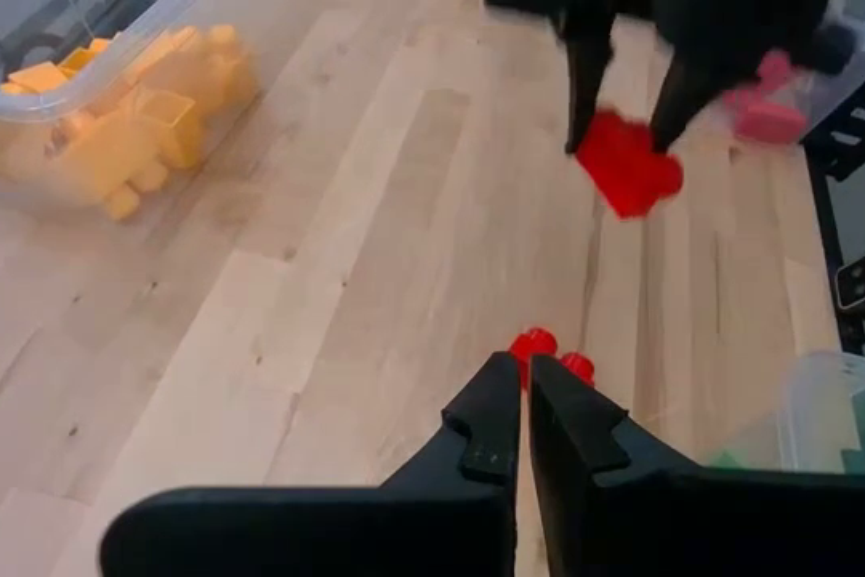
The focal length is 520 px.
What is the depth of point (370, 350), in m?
0.38
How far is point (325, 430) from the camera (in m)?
0.35
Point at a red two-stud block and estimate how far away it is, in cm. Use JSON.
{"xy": [636, 175], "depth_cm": 28.3}
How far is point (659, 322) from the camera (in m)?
0.43
